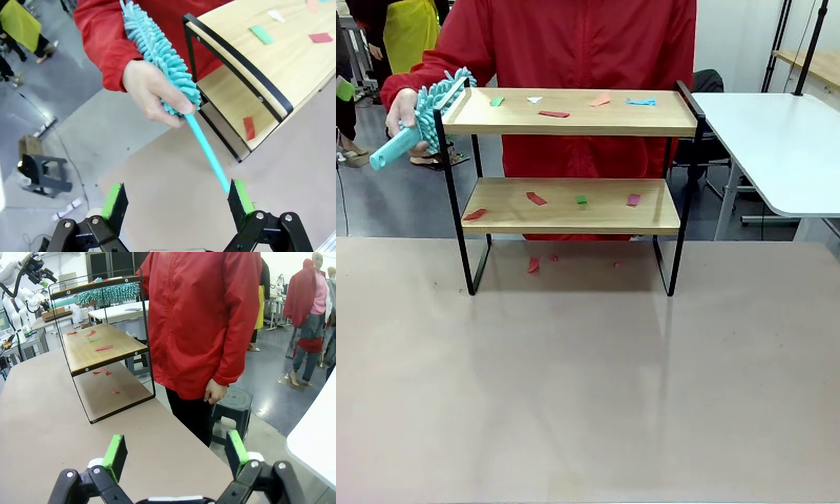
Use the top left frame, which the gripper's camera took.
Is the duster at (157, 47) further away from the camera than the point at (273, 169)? no
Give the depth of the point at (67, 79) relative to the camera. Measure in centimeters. 204.4
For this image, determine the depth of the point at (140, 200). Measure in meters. 0.530
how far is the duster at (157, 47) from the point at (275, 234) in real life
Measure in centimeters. 26.9
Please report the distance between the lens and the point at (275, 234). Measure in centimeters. 8.3
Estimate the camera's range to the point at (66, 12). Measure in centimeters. 261.6
